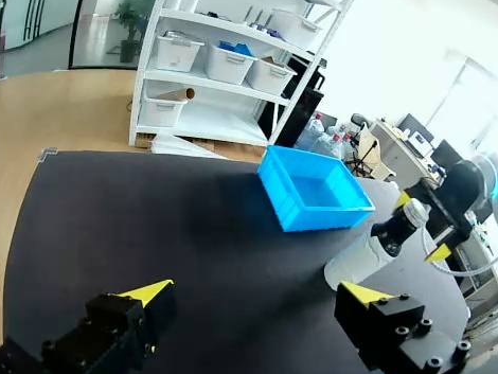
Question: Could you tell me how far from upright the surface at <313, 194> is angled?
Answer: 88°

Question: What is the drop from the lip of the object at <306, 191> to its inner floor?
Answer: 6.9 cm

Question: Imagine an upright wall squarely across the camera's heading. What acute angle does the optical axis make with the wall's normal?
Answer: 38°

